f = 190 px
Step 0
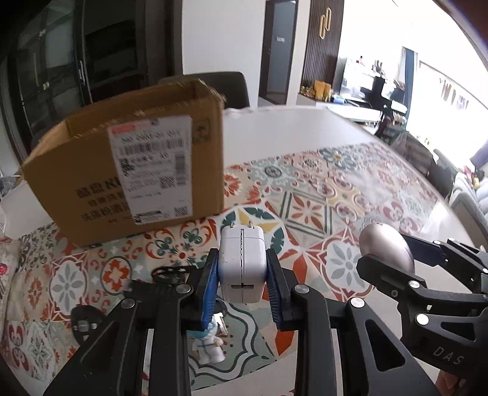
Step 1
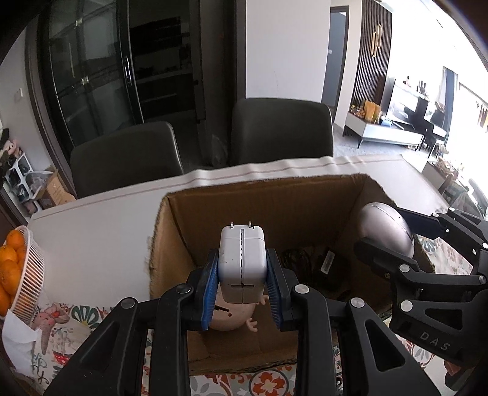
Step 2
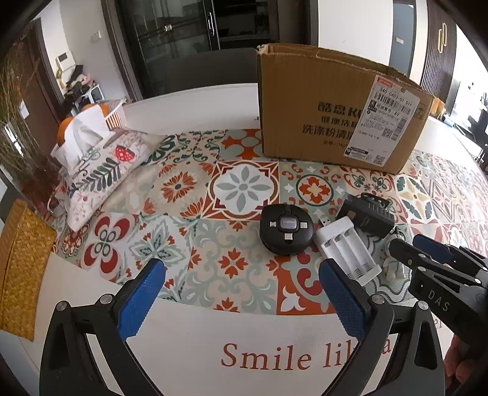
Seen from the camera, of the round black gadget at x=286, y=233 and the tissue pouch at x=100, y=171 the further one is the tissue pouch.
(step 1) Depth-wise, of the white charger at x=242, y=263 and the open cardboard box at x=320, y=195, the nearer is the white charger.
